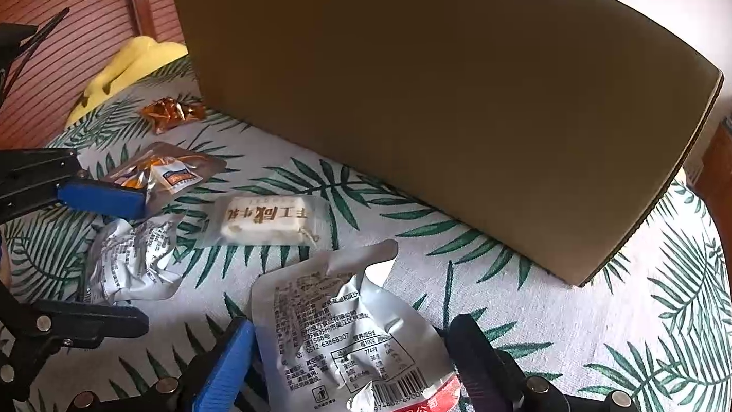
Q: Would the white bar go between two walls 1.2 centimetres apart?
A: Nope
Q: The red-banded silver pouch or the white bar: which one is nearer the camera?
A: red-banded silver pouch
